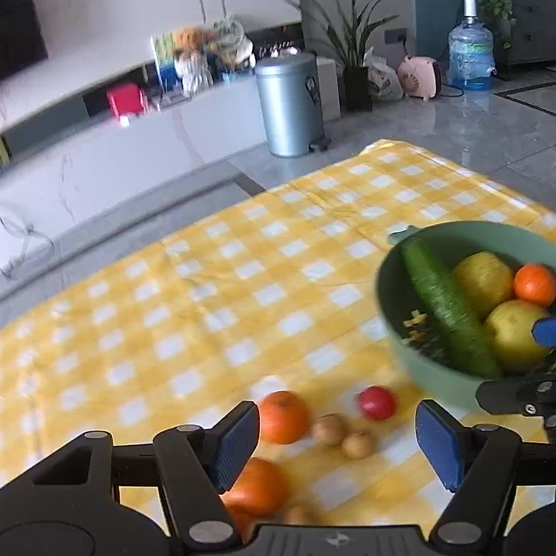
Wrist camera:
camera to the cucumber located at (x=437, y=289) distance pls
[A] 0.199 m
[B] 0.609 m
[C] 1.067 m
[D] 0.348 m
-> D
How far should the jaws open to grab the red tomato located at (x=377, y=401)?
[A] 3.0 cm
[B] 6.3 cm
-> A
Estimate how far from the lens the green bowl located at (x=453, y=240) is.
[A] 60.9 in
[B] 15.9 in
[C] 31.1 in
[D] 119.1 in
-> B
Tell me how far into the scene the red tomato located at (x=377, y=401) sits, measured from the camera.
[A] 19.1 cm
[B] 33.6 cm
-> B
